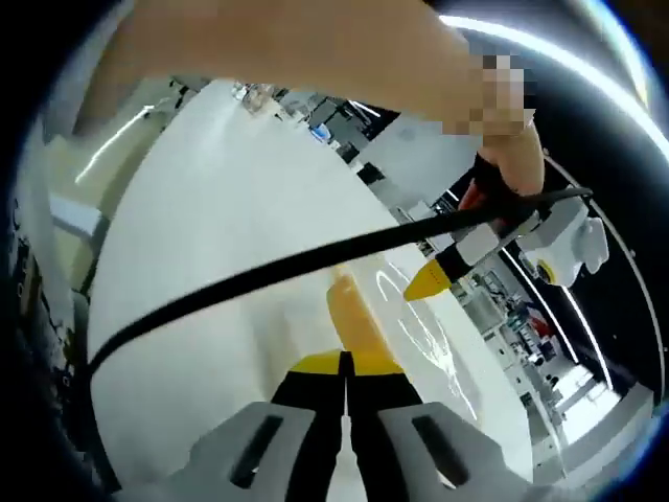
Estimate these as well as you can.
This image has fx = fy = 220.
Does the spot at <362, 143> or the spot at <322, 341> sit farther from the camera?
Answer:
The spot at <362, 143> is further away.
Depth to the spot at <433, 372>, please. Give it in cm.
Answer:
It's about 25.9 cm away.
Camera distance of the spot at <376, 211> (cm)?
Answer:
Approximately 72.9 cm.
What distance separates the spot at <406, 135> from the camera (cm)?
Answer:
306.6 cm or so.
Depth to the spot at <487, 320>, please. Give it in cm.
Answer:
It's 174.4 cm away.
How far into the scene is the spot at <345, 217>, counting from the camera (cm)?
Answer:
Around 37.0 cm.
How far from the spot at <487, 320> is the spot at <376, 211> (cm)?
Answer:
Looks like 180.0 cm.
